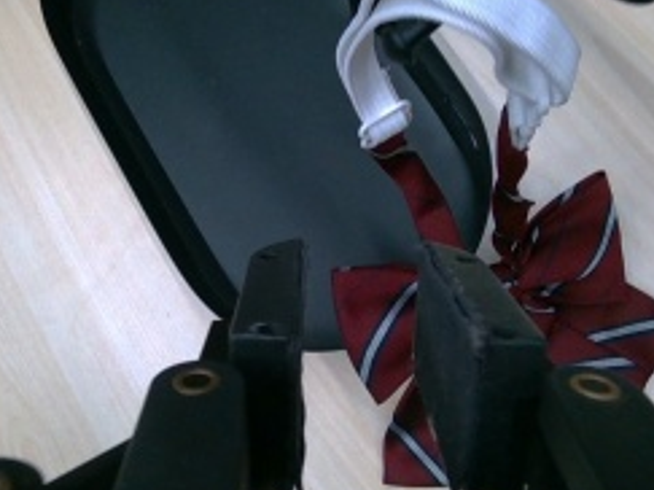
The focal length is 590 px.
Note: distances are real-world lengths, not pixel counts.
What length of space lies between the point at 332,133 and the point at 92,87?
138 mm

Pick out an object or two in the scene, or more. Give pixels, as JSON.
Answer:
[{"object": "bow tie", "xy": [558, 275]}]

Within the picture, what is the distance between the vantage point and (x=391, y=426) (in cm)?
26.5

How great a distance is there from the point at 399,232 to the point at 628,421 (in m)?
0.22

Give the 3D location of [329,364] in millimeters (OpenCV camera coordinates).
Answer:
(1, 58, 282)

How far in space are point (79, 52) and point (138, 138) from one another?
0.07m

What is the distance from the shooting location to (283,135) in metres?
0.30

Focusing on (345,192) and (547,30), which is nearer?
(547,30)

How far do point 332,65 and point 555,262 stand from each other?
14.8cm

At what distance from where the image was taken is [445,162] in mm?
288

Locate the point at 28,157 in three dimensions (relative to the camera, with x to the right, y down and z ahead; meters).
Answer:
(-0.169, -0.049, 0.322)

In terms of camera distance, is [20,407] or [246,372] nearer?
[246,372]

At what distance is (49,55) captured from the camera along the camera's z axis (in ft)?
1.09

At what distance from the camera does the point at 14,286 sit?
1.019ft

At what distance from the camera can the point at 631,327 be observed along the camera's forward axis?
262mm

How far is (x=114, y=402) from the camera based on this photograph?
29.2cm

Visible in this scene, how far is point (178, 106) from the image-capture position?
312 mm
